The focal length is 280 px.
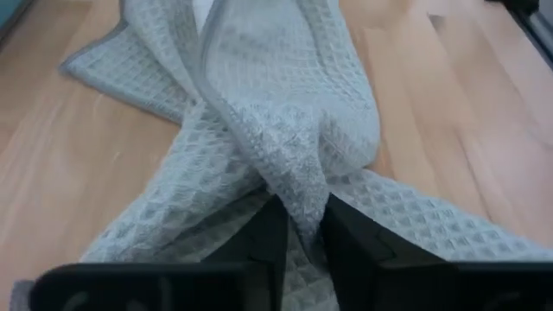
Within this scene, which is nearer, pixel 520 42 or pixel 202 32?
pixel 202 32

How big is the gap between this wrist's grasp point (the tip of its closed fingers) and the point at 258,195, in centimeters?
2.3

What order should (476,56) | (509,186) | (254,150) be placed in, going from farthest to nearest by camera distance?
(476,56)
(509,186)
(254,150)

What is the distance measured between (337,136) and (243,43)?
6.8 centimetres

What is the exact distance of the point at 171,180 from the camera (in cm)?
10.8

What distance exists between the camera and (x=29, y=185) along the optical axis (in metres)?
0.13

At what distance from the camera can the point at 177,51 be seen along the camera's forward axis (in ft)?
0.50

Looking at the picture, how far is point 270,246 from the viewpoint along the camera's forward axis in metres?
0.07

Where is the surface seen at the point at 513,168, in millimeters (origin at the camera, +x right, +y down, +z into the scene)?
(143, 6, 169)

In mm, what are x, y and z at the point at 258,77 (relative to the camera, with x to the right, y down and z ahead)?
(-10, -40, 137)

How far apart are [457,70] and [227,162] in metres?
0.20

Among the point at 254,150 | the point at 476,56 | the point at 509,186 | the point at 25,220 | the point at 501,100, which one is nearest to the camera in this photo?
the point at 254,150

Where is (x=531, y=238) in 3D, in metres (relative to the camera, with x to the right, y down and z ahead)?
(0.133, 0.042, 0.145)

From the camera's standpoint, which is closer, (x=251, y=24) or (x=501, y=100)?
(x=251, y=24)

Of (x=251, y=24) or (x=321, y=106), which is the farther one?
(x=251, y=24)

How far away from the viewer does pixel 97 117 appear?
0.16 meters

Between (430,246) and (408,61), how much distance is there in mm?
147

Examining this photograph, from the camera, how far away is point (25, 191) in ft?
0.43

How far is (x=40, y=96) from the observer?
161 mm

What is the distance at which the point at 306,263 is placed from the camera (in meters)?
0.11

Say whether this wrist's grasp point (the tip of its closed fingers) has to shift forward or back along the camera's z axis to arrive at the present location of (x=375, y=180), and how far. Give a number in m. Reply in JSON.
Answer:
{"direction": "forward", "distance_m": 0.030}

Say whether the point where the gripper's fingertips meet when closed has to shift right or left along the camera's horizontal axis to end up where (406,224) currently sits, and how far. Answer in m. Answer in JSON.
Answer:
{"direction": "right", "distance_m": 0.049}

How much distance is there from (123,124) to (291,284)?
0.409ft

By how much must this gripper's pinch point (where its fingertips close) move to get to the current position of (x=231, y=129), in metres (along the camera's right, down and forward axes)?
(-0.029, -0.031, 0.003)

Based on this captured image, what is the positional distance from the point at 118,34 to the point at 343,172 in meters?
0.17

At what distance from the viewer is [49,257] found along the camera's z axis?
0.387ft

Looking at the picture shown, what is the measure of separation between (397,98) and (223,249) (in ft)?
0.56
